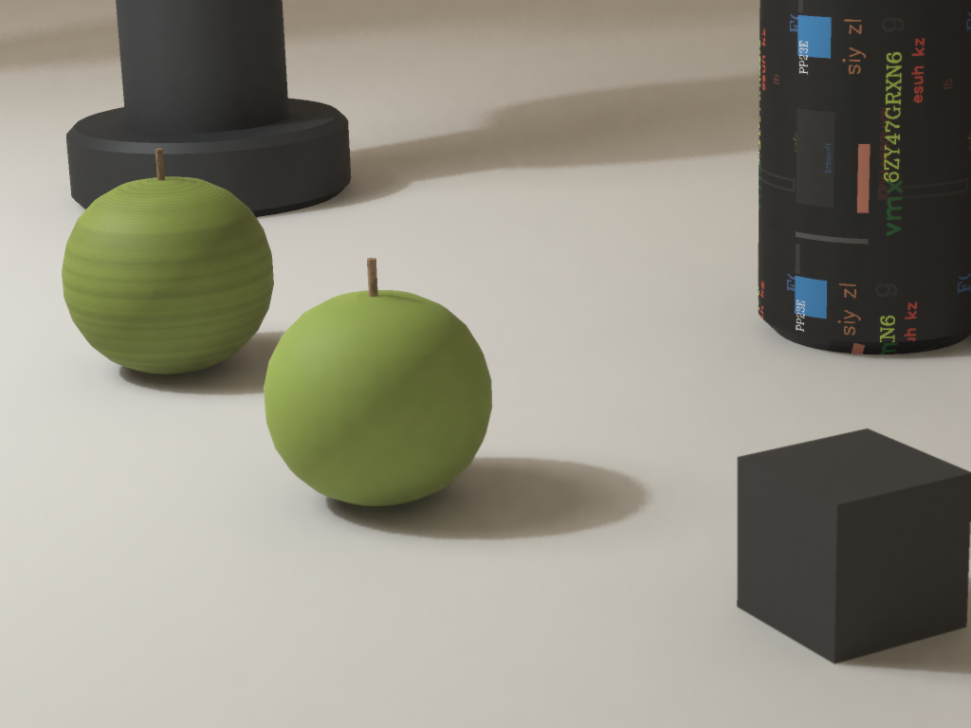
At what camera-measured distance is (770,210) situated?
2.262ft

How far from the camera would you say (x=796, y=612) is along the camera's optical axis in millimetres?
468

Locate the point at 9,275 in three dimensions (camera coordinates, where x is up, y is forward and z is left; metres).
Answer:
(0.035, 0.825, 0.189)

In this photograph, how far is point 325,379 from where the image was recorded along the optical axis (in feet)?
1.75

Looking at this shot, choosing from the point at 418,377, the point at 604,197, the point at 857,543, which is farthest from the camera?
the point at 604,197

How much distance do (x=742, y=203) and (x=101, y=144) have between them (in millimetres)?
282

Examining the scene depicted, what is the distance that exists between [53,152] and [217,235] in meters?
0.45

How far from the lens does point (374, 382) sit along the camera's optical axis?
20.90 inches

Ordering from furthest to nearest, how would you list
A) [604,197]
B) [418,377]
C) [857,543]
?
[604,197]
[418,377]
[857,543]

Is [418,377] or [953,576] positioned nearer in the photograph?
[953,576]

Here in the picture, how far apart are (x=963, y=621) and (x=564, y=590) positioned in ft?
0.31

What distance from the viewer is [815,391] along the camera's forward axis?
647mm

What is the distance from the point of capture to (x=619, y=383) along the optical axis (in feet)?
2.17

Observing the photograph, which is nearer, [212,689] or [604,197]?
[212,689]

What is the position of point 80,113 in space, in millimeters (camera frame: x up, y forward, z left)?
(144, 1194, 233)

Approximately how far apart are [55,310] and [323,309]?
0.25m

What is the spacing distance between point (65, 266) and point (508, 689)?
0.28 m

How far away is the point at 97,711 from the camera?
44.7 centimetres

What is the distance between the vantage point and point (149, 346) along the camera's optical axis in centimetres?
66.1

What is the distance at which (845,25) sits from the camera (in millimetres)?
650

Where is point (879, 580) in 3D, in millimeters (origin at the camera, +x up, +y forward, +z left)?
(-48, 458, -87)

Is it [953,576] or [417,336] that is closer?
[953,576]

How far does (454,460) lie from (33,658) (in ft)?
0.41
